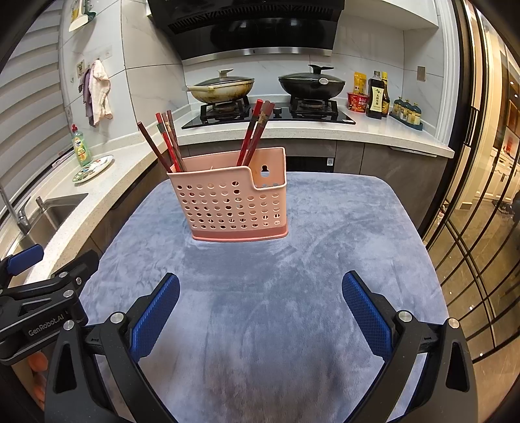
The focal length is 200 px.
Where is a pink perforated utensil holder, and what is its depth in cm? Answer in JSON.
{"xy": [228, 203], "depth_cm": 31.2}
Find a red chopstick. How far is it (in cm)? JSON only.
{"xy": [257, 109], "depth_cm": 23.8}
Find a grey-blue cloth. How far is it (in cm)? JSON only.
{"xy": [260, 338], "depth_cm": 22.8}
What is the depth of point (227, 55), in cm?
87.2
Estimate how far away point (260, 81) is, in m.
1.02
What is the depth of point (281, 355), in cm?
20.8
